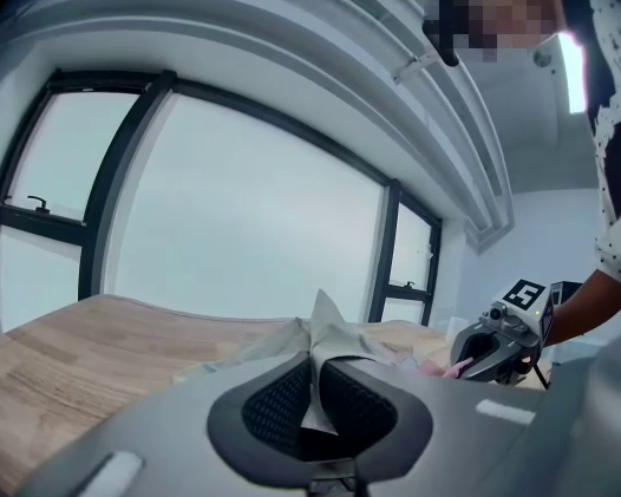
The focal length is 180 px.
(1) I'd like to know how much farther point (346, 278) is than point (204, 352) from where the camera is. No need to be exact.
Solution: 910 mm
(2) i need the depth for point (270, 139)
No need to be exact.
Solution: 947 mm
(3) Out of point (406, 256) and point (301, 261), which one is the farther away?
Solution: point (406, 256)
(4) Looking at this photo, what's the depth of point (294, 276)? No need to be exact.
Solution: 1002 mm
(5) How far is point (185, 132) from where the picture was taken? No need to be exact.
Solution: 732 mm
(6) Distance of point (270, 139) relative to point (346, 278)? No need to be exact.
Solution: 980 mm
(7) What's the distance between point (301, 261) and point (294, 276)? No need to be exact.
Solution: 98 mm
